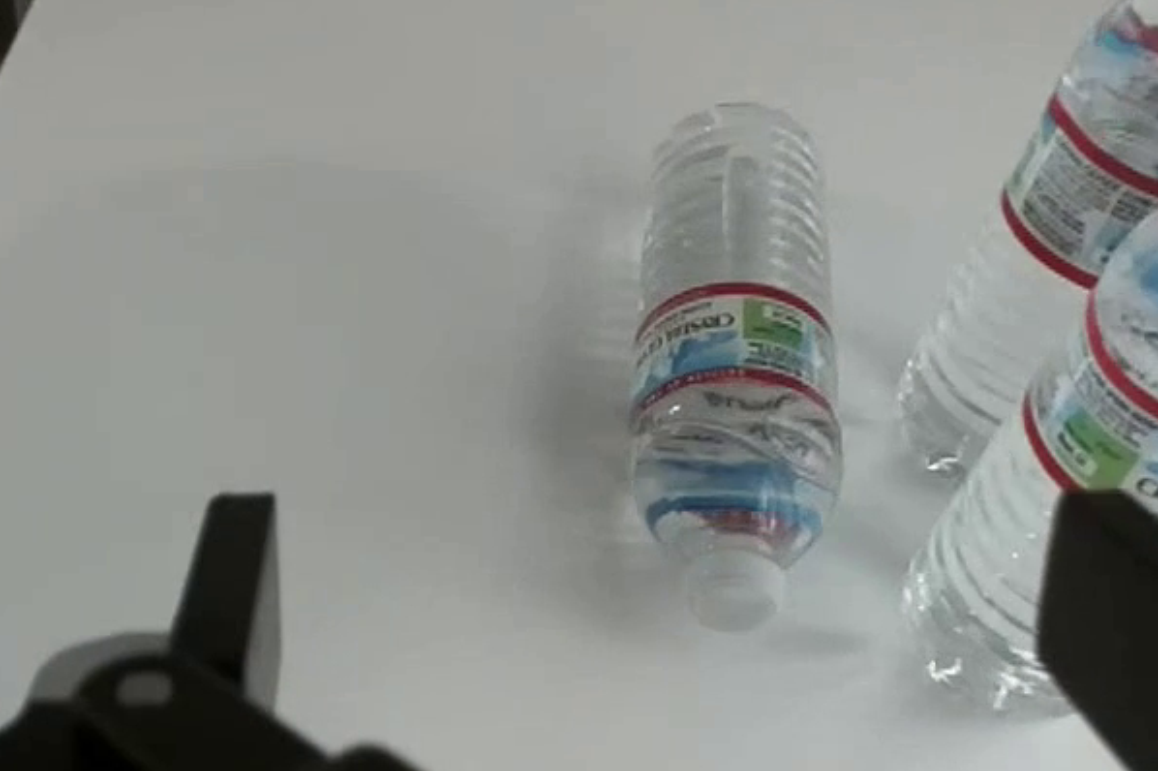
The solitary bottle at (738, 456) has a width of 5.7 centimeters.
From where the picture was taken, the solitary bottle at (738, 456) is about 40.4 centimeters away.
